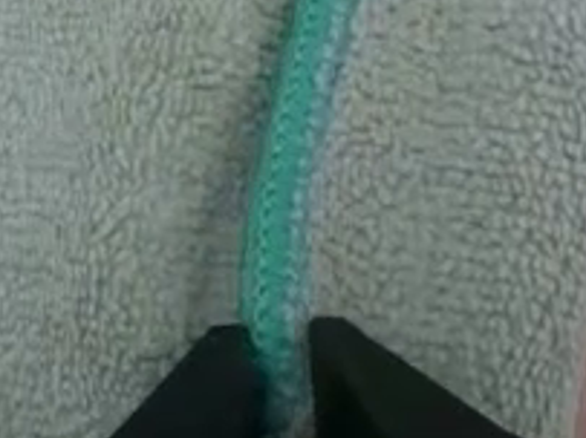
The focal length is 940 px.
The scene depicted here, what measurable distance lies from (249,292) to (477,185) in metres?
0.03

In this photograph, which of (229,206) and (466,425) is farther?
(229,206)

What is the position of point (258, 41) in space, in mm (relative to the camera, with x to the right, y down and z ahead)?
(-5, -23, 119)

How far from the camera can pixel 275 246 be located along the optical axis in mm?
111

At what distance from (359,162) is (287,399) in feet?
0.10

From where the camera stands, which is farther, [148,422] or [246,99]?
[246,99]

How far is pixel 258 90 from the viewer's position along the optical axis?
4.61 inches

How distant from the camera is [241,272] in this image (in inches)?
4.35

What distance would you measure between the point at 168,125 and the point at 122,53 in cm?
1.1

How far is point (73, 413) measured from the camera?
0.11m

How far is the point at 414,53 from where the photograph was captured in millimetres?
119

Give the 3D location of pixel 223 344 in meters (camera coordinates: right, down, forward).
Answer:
(-0.007, 0.013, 0.099)

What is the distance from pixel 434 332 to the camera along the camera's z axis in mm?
110

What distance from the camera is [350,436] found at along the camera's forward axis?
0.275 ft

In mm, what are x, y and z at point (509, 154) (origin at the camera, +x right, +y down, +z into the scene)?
(26, -8, 116)

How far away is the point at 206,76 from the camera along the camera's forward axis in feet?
0.39

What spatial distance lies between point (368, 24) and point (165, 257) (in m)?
0.04

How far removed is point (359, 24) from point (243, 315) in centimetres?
4.0

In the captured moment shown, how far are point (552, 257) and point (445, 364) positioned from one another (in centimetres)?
1.8

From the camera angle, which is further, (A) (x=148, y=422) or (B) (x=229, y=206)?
(B) (x=229, y=206)

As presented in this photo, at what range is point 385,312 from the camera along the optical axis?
0.362ft
